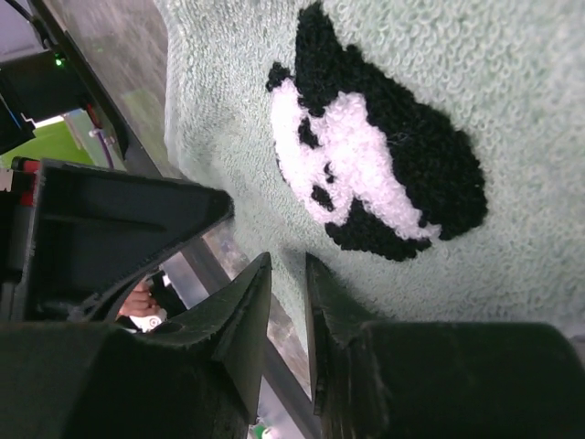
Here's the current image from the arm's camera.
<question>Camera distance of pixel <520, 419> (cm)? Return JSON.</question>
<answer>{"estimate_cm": 2.9}</answer>
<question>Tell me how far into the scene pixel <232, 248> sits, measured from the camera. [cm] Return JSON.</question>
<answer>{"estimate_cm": 26.4}</answer>
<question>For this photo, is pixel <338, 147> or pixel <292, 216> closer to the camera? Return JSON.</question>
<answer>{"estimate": "pixel <338, 147>"}</answer>
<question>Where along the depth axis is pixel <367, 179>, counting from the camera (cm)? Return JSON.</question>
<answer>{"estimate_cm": 9.0}</answer>
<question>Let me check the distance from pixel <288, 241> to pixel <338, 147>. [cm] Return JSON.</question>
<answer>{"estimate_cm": 6.4}</answer>
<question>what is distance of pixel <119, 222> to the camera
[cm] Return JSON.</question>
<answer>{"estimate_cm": 16.0}</answer>
